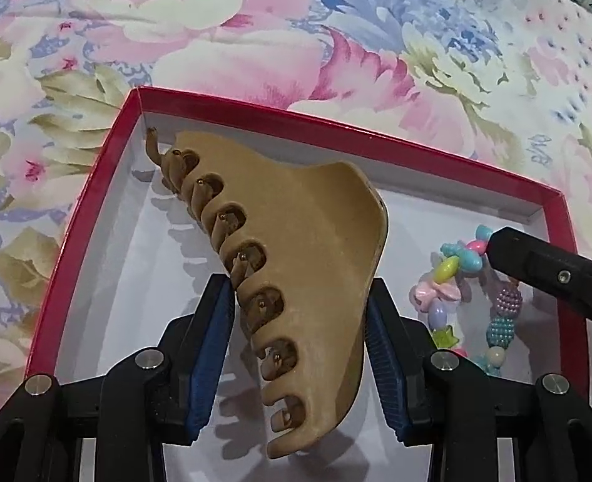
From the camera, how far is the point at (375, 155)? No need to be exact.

0.16 metres.

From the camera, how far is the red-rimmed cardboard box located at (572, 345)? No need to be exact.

0.14 metres.

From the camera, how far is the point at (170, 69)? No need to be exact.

0.17 metres.

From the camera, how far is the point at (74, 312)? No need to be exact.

0.12 metres.

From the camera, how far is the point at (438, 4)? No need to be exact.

0.24 metres.

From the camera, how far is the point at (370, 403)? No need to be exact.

0.14 metres.

